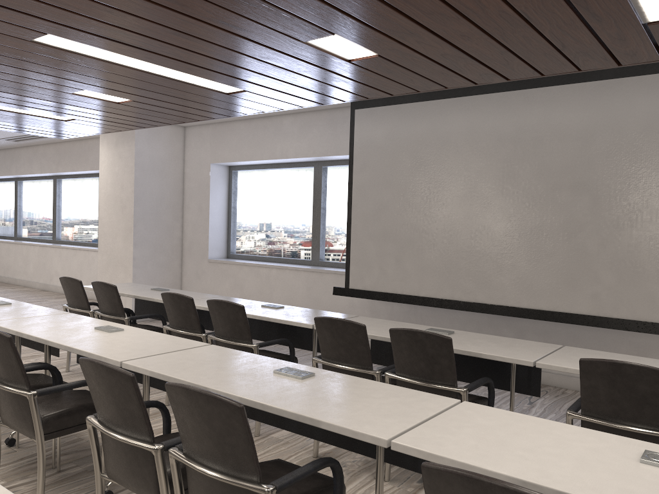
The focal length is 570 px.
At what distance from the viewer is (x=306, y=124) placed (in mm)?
7346

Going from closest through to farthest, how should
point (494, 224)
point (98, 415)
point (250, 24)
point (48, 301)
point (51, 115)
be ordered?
point (98, 415), point (250, 24), point (494, 224), point (51, 115), point (48, 301)

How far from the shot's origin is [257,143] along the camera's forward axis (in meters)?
7.88

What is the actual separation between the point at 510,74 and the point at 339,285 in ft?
12.9

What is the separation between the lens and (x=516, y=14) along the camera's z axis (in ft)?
8.53

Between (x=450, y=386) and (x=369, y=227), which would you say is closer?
(x=450, y=386)

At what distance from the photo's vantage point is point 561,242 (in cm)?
484

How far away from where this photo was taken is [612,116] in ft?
15.1

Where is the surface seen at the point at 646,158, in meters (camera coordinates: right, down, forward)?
(2.47, -0.69, 4.45)

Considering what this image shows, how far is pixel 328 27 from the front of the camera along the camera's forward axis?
9.36 ft

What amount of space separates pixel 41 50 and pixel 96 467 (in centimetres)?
243

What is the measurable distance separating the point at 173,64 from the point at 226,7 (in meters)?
1.12

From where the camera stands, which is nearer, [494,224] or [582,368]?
[582,368]

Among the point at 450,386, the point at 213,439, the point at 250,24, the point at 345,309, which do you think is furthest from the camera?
the point at 345,309

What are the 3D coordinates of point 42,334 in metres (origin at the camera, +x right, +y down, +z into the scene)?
(-1.70, 0.51, 3.38)

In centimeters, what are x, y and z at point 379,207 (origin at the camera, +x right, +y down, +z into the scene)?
(52, -41, 594)

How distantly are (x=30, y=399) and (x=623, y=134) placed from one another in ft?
14.7

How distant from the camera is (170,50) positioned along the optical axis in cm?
331

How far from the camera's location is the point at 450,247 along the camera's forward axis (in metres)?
5.47

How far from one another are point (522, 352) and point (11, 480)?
296 cm

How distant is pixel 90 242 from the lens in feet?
36.9

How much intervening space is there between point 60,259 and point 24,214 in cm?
261

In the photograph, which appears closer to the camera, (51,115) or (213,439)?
(213,439)
